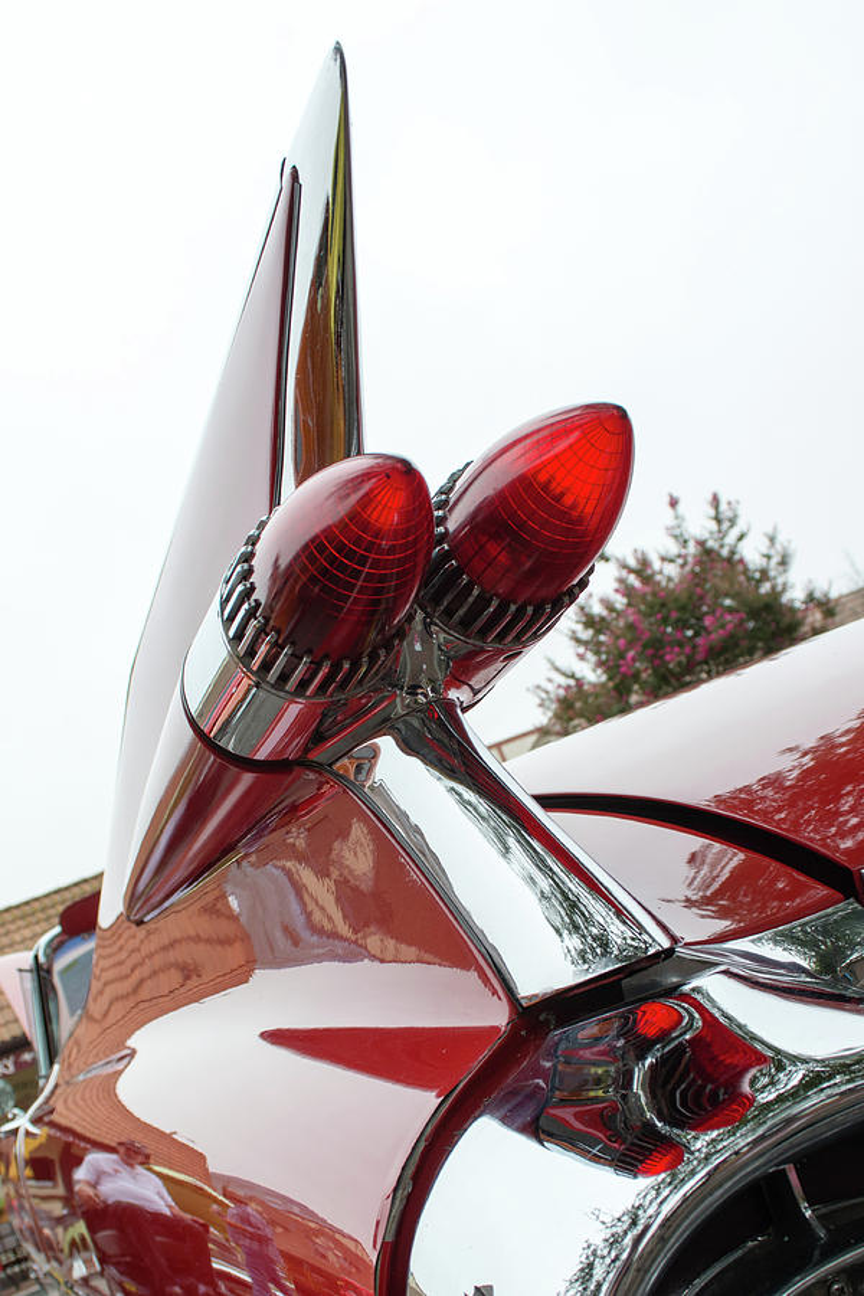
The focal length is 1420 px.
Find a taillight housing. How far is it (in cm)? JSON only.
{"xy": [313, 614], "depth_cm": 73.9}
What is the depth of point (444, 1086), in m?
0.736
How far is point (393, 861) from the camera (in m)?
0.817
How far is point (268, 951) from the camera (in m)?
0.924
